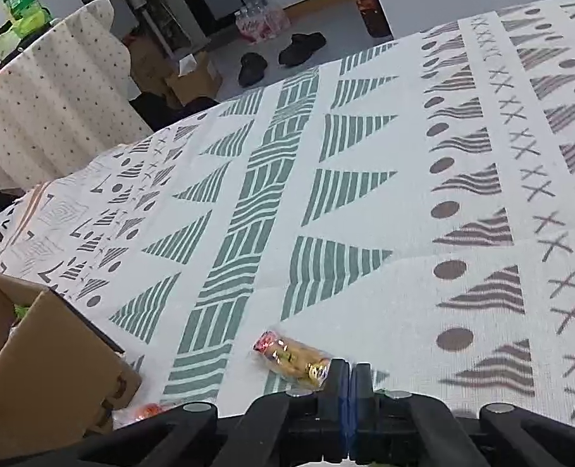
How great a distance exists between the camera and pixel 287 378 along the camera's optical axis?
0.24 metres

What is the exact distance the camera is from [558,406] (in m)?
0.16

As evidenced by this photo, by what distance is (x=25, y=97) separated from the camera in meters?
0.86

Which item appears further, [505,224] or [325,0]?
[325,0]

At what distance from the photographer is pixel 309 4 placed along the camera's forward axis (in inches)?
98.20

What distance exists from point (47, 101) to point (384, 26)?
1.34 m

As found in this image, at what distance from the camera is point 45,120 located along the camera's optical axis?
90.4 centimetres

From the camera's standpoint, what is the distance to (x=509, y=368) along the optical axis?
0.19 metres

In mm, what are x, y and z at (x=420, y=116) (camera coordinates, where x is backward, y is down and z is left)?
(-372, -98, -108)

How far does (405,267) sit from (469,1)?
52.26 inches

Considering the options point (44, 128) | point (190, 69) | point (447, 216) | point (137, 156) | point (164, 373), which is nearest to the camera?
point (447, 216)

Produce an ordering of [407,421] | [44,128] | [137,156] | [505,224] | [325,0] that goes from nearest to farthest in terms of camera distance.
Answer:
1. [407,421]
2. [505,224]
3. [137,156]
4. [44,128]
5. [325,0]

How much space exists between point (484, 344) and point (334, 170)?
0.21 meters

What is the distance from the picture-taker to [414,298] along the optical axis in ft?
0.81

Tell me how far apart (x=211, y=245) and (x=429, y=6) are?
4.117 ft

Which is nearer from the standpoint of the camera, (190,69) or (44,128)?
(44,128)

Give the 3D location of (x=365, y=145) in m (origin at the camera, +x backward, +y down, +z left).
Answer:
(-0.386, -0.074, -0.064)

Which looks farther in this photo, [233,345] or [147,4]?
[147,4]

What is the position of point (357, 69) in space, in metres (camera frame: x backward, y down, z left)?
(-0.508, -0.187, -0.075)

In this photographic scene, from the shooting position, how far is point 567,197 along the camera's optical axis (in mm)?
238

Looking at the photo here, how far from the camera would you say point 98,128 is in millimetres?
985

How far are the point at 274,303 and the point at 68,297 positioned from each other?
0.947ft

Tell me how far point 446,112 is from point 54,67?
0.88m
